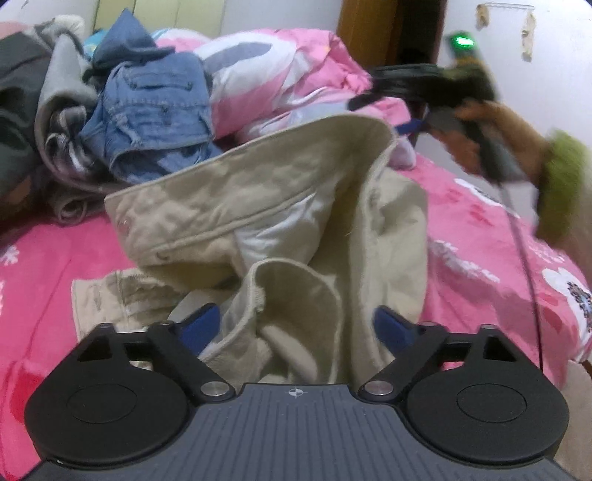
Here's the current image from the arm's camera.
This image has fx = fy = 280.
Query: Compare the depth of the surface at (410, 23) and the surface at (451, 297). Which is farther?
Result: surface at (410, 23)
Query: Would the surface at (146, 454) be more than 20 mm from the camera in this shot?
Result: Yep
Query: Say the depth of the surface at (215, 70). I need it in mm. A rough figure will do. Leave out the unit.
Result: 443
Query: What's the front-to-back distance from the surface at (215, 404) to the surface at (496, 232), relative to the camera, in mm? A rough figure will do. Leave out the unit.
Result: 429
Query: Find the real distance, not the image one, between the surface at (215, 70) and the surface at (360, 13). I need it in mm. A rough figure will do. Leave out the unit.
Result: 2310
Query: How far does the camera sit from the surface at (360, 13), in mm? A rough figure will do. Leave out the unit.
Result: 1786
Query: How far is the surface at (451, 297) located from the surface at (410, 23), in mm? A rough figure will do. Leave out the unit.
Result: 2947
